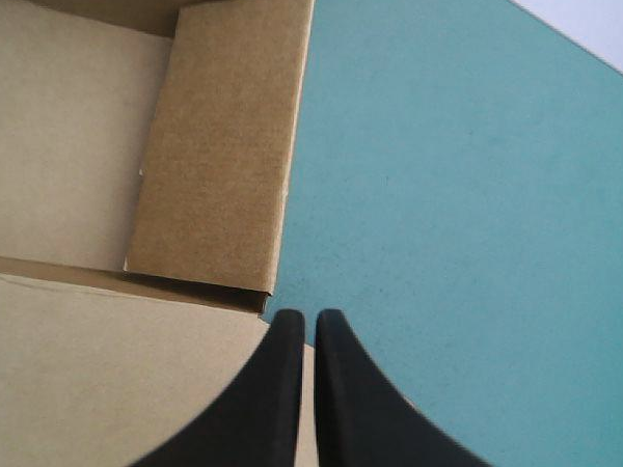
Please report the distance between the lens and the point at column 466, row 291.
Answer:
0.406 m
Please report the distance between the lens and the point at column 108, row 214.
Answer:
0.346 m
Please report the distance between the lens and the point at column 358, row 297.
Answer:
0.384 m
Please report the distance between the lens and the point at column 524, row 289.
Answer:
0.419 m
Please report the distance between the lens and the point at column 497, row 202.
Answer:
0.425 m
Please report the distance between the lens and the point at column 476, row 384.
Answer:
0.396 m
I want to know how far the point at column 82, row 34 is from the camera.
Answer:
0.360 m
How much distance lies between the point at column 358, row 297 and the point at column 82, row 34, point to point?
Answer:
0.274 m
